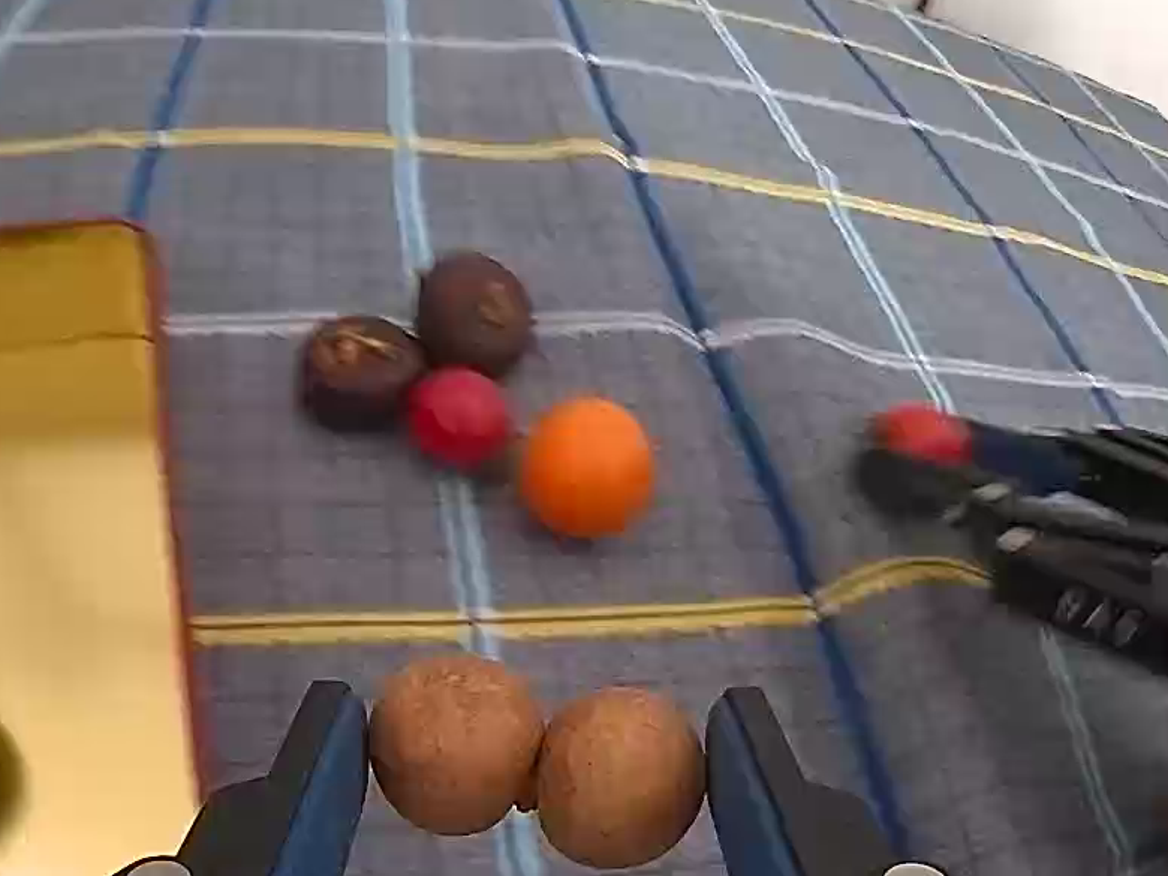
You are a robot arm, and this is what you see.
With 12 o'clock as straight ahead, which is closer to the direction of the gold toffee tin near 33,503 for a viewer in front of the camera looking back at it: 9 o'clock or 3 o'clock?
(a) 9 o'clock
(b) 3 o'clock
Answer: (b) 3 o'clock
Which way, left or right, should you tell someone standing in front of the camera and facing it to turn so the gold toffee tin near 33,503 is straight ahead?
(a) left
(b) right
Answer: (b) right
